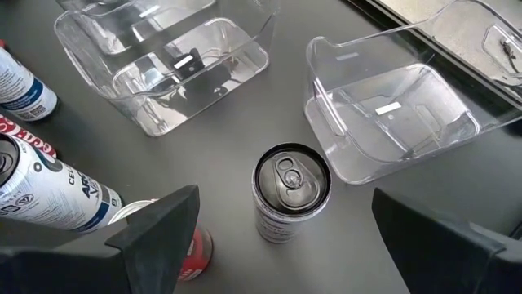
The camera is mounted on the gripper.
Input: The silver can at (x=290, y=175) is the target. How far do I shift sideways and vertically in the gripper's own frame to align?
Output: right 0.9 cm / down 2.7 cm
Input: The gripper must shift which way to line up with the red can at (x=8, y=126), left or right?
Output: left
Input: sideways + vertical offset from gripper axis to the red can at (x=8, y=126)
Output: left 28.7 cm / down 2.3 cm
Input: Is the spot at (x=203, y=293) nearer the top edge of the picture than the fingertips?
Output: no
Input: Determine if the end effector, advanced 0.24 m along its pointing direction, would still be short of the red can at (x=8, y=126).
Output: no
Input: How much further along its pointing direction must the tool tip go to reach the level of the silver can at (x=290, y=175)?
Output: 7.0 cm
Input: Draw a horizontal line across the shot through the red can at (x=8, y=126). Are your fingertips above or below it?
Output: below
